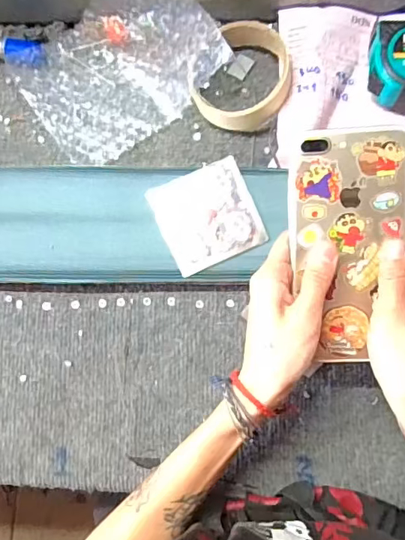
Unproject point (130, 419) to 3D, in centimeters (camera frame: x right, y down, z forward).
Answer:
(-6.0, 12.5, 39.5)

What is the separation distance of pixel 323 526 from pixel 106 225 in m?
0.28

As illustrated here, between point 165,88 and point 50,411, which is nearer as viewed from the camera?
point 50,411

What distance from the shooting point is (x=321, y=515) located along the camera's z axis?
0.35 metres

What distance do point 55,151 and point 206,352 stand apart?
0.737 feet

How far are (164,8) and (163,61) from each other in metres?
0.04

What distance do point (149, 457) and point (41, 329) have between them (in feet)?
0.47

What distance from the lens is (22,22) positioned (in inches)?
18.46

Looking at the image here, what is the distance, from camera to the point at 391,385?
293 millimetres

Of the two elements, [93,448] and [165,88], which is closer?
[93,448]

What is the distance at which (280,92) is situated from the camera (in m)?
0.42

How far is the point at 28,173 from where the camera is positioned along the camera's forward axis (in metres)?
0.42

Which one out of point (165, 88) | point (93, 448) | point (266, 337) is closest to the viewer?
point (266, 337)

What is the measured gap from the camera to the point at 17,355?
40.8cm

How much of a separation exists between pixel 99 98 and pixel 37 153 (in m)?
0.07

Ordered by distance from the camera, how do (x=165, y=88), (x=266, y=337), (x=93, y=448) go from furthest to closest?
(x=165, y=88) > (x=93, y=448) > (x=266, y=337)

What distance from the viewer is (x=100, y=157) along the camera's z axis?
0.44 meters

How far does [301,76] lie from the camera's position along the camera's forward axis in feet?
1.40

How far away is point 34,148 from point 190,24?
17.2cm

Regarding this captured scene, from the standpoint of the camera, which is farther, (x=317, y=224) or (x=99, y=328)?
(x=99, y=328)

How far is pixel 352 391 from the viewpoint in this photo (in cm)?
38.9

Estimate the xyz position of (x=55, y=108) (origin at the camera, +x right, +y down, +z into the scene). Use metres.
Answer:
(-0.132, -0.143, 0.446)

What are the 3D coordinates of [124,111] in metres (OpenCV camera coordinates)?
(-0.070, -0.141, 0.447)
